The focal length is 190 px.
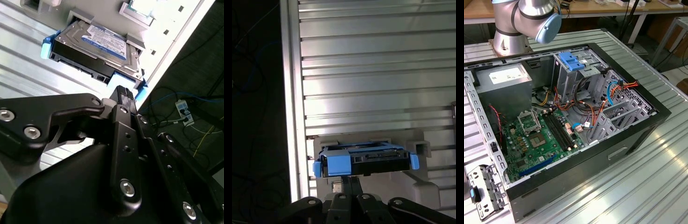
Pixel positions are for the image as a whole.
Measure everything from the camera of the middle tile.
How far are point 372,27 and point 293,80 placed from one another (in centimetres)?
19.7

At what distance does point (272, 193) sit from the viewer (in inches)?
44.92

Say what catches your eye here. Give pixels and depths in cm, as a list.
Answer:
- ribbed metal table [375, 70]: 37.8 cm
- pale grey cradle [421, 187]: 22.4 cm

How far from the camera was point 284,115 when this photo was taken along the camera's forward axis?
3.847ft

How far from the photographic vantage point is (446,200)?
1.207 ft

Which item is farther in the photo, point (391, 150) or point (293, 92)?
point (293, 92)

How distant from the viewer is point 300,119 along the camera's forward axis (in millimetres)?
363

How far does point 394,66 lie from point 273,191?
1.114 meters

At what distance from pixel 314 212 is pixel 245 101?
1.235 m

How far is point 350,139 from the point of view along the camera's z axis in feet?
1.185

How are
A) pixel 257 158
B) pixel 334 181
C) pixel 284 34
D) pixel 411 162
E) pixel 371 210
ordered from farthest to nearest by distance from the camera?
1. pixel 257 158
2. pixel 284 34
3. pixel 334 181
4. pixel 411 162
5. pixel 371 210

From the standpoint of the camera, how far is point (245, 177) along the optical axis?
1.133m

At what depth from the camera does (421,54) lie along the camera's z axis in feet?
1.265

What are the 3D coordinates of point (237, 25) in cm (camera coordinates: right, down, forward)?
(-70.8, -57.3, 119.7)

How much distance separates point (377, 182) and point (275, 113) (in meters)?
0.967

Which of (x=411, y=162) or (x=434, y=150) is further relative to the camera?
(x=434, y=150)

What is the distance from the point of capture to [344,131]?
0.367 meters

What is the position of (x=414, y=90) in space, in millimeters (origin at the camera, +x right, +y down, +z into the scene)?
(144, -43, 380)
